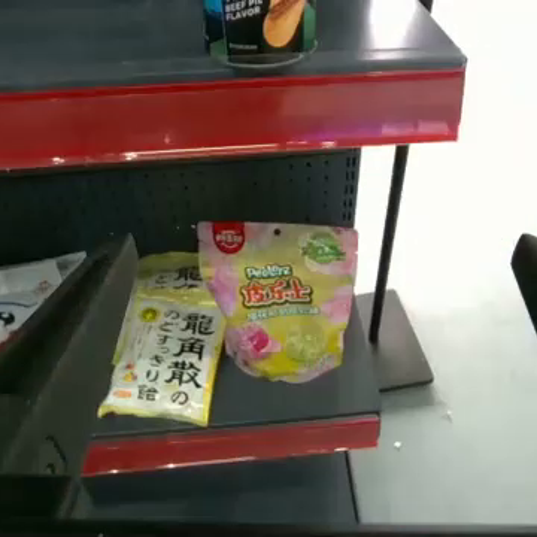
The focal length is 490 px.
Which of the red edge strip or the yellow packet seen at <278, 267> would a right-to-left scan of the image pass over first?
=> the yellow packet
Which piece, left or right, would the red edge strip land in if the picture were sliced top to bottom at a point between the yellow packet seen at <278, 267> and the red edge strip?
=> left
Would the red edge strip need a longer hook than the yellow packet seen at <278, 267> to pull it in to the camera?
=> no
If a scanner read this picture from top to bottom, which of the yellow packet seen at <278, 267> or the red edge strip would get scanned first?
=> the red edge strip
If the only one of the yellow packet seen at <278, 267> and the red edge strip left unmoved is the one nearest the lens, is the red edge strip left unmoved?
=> yes
